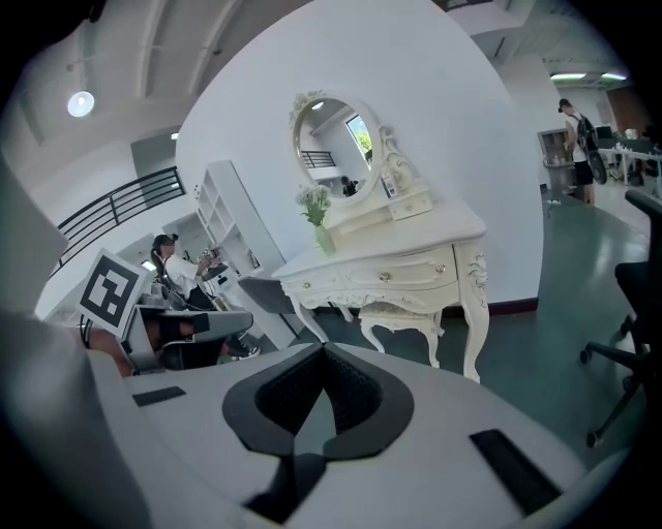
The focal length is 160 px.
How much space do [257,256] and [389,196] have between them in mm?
1192

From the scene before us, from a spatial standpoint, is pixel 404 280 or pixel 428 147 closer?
pixel 404 280

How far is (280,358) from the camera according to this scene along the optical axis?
8.1cm

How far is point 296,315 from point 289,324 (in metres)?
0.16

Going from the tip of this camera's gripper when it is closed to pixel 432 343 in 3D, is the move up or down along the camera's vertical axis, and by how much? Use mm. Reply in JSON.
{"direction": "down", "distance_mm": 300}

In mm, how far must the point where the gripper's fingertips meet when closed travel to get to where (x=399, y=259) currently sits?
382

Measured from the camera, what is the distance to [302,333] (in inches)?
59.67

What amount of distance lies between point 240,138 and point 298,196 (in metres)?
1.12

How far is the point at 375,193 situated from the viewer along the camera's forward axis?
0.73m

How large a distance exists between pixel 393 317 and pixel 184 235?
166.80 inches

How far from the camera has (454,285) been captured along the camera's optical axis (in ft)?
1.24

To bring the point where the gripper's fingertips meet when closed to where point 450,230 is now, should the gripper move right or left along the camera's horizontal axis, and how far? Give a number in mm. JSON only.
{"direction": "right", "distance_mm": 313}

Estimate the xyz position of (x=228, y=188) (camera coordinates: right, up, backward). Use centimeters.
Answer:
(-91.5, 70.2, -121.1)

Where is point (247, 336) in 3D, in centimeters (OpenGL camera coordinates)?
(-110.0, -98.0, -190.7)

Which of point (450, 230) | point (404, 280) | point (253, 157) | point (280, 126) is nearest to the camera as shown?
point (450, 230)

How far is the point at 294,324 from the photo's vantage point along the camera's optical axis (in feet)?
4.97

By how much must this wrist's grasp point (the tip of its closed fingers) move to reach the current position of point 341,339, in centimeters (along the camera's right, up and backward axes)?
(12.1, -56.0, -110.8)

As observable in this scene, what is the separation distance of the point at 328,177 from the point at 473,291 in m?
0.89

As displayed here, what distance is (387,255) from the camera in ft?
1.43

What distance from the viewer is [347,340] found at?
3.873ft

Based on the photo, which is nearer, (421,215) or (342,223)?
(421,215)

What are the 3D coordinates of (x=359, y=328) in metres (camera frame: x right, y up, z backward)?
(0.262, -0.527, -1.242)

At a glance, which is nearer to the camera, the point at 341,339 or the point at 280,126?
the point at 280,126

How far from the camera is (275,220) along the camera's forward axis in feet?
4.27

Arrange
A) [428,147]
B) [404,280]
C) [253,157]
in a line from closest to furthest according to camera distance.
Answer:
[404,280] → [428,147] → [253,157]

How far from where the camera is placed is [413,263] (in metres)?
0.40

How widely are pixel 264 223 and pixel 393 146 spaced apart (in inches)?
49.31
